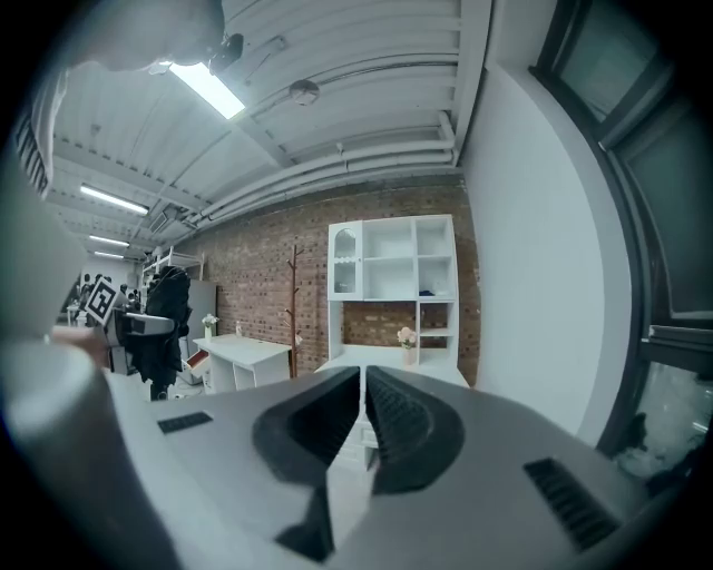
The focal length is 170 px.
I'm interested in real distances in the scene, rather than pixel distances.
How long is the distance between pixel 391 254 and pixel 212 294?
2647 millimetres

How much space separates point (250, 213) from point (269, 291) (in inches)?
51.22

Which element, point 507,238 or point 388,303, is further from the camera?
point 388,303

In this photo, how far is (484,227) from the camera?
1.222 metres

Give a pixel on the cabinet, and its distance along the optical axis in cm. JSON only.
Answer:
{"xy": [390, 279], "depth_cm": 148.8}

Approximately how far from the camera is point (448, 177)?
150.7 cm

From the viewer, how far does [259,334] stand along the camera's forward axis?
6.265ft

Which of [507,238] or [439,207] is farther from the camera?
[439,207]

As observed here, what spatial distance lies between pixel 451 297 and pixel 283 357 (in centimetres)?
164.0

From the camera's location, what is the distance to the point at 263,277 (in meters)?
1.955

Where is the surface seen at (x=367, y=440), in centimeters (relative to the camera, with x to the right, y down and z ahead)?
(2.3, 71.7, 60.8)

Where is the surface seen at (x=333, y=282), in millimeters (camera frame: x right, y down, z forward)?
(-230, -18, 1352)

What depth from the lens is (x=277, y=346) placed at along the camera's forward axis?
168.9 cm

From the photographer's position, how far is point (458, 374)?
0.967m

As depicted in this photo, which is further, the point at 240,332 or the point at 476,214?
the point at 240,332

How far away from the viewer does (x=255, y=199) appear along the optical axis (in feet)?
6.077

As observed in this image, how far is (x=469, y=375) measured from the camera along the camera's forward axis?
1318mm

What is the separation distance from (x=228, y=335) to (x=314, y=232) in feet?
6.178
